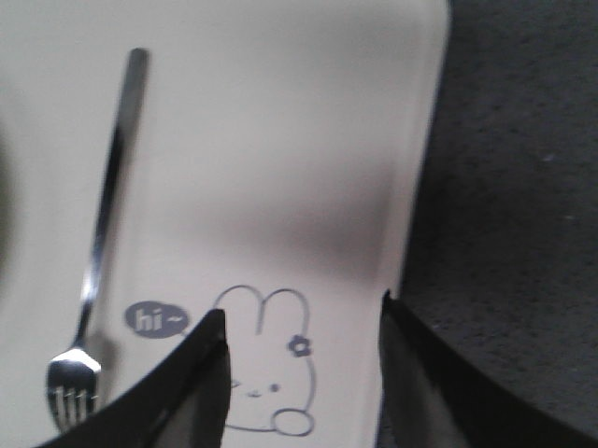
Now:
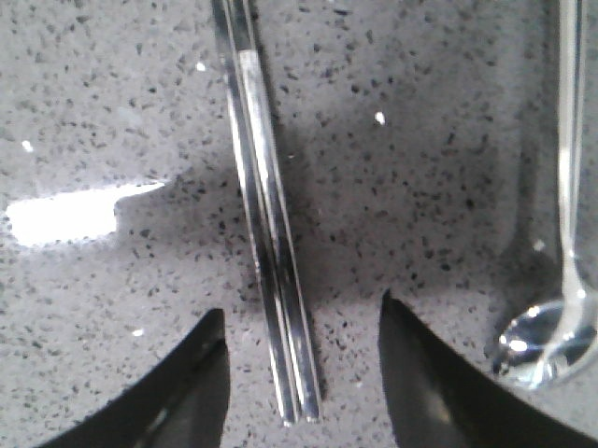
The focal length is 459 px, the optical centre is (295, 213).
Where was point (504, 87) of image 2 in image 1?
out of view
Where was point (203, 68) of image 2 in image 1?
out of view
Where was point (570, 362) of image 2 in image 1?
out of view
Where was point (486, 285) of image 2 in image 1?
out of view
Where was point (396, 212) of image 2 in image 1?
out of view
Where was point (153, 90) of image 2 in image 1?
out of view
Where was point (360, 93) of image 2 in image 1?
out of view
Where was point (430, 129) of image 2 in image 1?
out of view
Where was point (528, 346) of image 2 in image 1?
out of view
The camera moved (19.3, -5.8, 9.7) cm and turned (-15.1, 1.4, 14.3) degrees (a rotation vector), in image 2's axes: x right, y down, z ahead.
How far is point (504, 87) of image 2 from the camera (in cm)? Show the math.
Same point in image 1: out of view, so can't triangulate
Estimated depth ≈ 12.8 cm
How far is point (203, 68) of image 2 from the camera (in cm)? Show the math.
Same point in image 1: out of view, so can't triangulate
Estimated depth ≈ 12.2 cm
